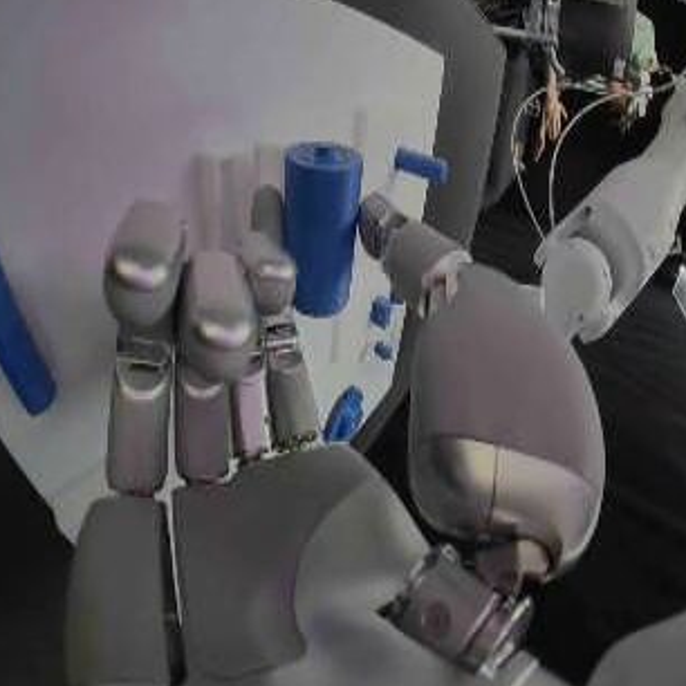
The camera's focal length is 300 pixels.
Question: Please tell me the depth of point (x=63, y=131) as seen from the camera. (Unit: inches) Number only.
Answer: 2.3

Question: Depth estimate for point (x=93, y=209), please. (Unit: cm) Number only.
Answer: 7.9

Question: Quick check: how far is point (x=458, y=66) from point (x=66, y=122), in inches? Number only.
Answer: 15.2

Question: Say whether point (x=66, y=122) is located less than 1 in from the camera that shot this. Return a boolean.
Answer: False

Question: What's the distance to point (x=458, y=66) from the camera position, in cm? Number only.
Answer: 28.3

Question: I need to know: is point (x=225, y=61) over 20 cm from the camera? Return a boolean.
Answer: False

